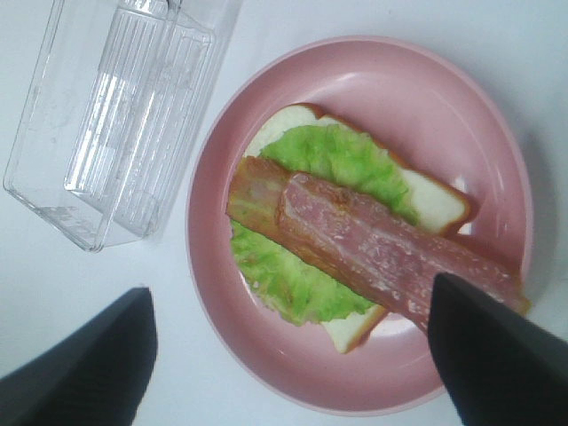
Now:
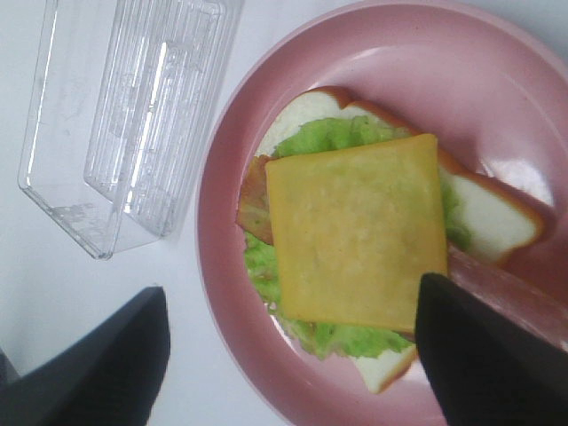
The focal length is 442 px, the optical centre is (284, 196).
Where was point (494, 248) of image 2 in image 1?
[435, 223]
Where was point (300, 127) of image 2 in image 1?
[283, 133]
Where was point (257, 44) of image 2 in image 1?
[243, 68]
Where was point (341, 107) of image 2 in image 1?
[316, 118]
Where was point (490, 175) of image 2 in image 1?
[431, 172]
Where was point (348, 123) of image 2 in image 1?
[323, 130]
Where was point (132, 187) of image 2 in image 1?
[121, 189]
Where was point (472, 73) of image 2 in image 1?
[417, 94]
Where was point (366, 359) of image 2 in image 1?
[336, 323]
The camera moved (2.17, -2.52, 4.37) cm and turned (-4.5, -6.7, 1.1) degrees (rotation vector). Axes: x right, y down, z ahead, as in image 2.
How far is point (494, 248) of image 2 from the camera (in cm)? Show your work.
Match in image 1: (435, 223)
Lens distortion: small
Corrected for the turn = (435, 223) rotated by (4.5, 6.7, -1.1) degrees = (495, 185)
Parallax in y = 185 − 248 = -63 px
Pixels from centre = 185 − 196 = -11 px
Depth = (focal length × move down − pixels from centre × move ahead) ÷ parallax = (442 × (-2.52) − (-11) × 4.37) ÷ (-63) = (-1113.84 − (-48.07)) ÷ (-63) = -1065.77 ÷ (-63) = 16.9 cm
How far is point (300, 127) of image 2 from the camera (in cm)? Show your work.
Match in image 1: (283, 133)
Lens distortion: small
Corrected for the turn = (283, 133) rotated by (4.5, 6.7, -1.1) degrees = (334, 96)
Parallax in x = 334 − 300 = 34 px
Pixels from centre = 334 − 284 = 50 px
Depth = (focal length × move right − pixels from centre × move ahead) ÷ parallax = (442 × 2.17 − 50 × 4.37) ÷ 34 = (959.14 − 218.5) ÷ 34 = 740.64 ÷ 34 = 21.8 cm
